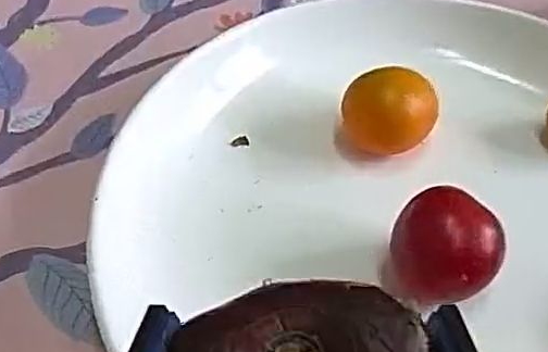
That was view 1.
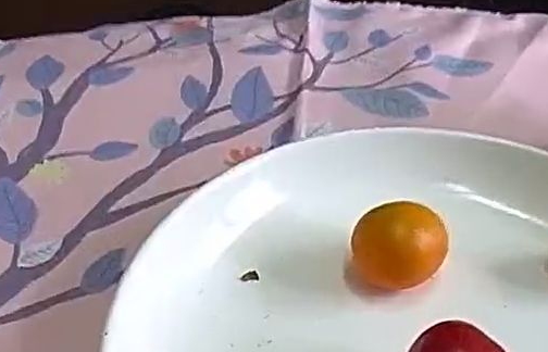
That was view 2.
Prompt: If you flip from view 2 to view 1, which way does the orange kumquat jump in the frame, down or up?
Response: Up.

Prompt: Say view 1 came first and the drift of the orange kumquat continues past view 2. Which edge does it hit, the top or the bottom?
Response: The bottom.

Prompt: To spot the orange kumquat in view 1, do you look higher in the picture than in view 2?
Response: Yes.

